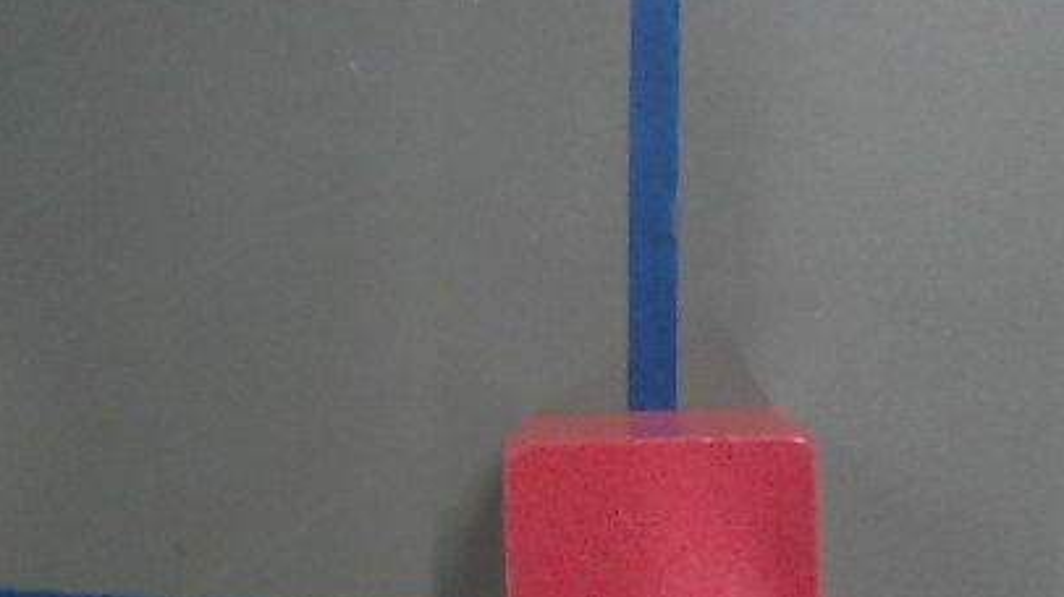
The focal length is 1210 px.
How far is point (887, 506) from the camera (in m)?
0.243
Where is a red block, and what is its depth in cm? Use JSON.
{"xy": [659, 527], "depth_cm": 19.6}
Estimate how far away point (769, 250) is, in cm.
24.6
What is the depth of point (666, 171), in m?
0.247
